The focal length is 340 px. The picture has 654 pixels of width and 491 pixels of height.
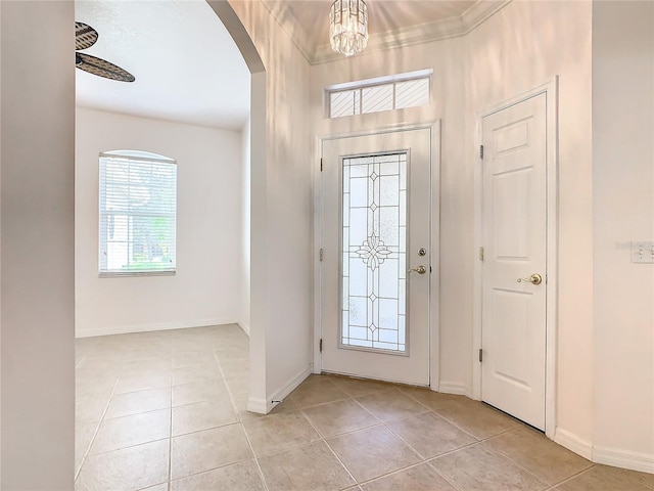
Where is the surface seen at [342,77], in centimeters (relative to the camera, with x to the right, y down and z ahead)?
(13, -142, 289)

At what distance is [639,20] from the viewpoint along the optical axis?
176cm

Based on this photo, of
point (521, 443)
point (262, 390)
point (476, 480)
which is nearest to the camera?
point (476, 480)

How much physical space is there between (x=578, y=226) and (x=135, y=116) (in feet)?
16.0

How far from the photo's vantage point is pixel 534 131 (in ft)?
6.89

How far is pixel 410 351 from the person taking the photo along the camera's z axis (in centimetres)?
273

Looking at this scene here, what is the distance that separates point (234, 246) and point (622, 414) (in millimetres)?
4443

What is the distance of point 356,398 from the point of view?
2537mm

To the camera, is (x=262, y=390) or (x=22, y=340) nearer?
(x=22, y=340)

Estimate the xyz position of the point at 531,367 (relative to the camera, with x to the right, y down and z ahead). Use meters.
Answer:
(1.28, 0.76, 2.13)

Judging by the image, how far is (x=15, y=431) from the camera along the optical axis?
0.83 metres

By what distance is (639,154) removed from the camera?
1.76 meters

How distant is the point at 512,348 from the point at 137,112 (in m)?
4.75

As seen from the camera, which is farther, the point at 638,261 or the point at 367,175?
the point at 367,175

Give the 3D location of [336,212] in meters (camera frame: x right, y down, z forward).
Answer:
(0.08, -0.28, 2.93)

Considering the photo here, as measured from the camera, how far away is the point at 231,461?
179 centimetres

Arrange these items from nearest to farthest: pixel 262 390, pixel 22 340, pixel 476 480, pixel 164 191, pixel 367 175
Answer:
pixel 22 340, pixel 476 480, pixel 262 390, pixel 367 175, pixel 164 191

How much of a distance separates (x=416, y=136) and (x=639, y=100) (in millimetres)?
1298

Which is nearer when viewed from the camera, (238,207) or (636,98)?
(636,98)

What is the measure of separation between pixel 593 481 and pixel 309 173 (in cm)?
264

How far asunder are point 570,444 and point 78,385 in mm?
3479

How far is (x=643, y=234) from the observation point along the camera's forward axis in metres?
1.75

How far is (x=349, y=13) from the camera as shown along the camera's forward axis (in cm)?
174
